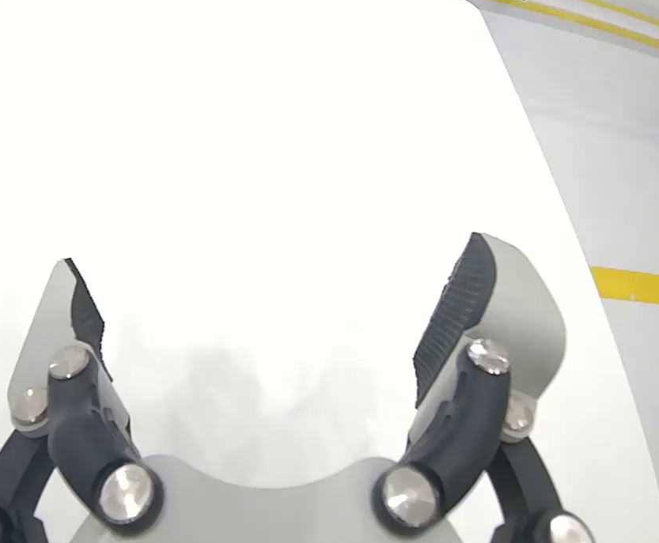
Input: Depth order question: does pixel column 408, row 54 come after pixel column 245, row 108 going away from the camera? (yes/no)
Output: Yes
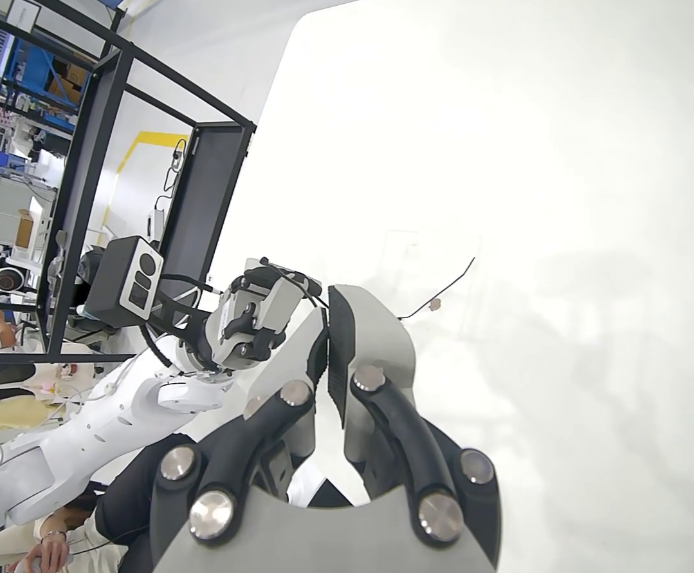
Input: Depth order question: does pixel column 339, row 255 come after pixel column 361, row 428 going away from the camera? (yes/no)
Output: Yes
